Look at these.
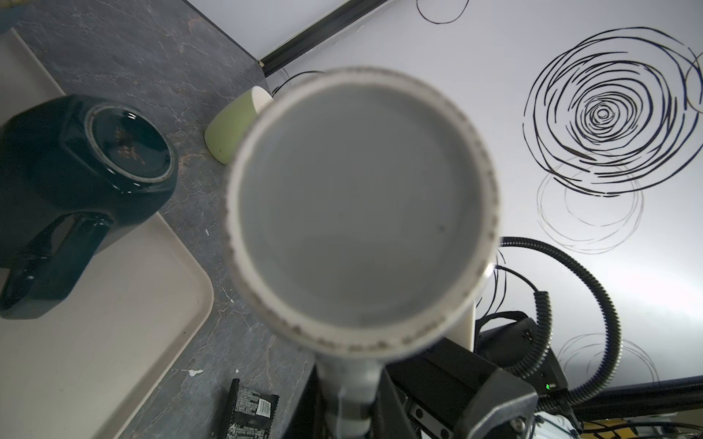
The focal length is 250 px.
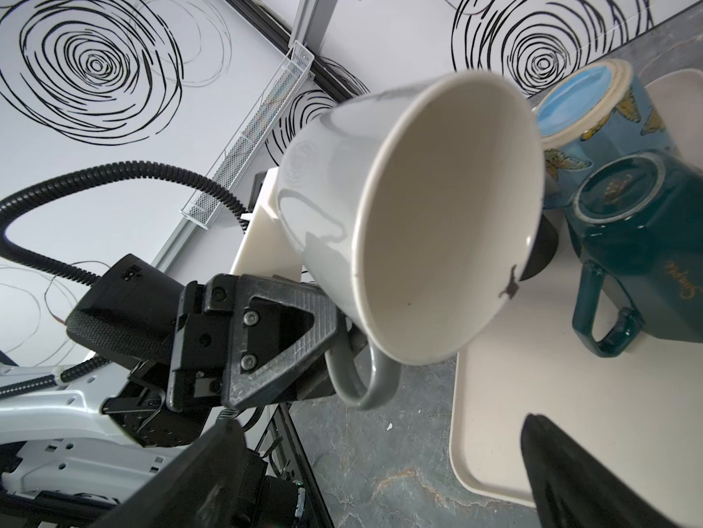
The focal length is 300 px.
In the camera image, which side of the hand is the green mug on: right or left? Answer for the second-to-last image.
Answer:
Left.
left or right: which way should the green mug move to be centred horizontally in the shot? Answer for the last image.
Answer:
Left.
